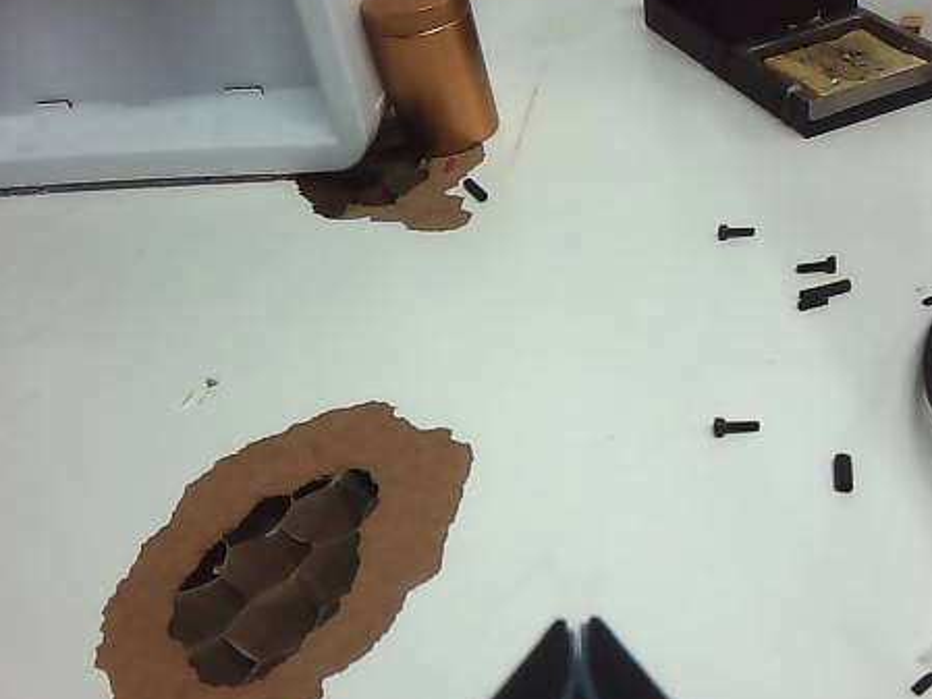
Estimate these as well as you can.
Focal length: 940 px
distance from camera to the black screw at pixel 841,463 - 27 centimeters.
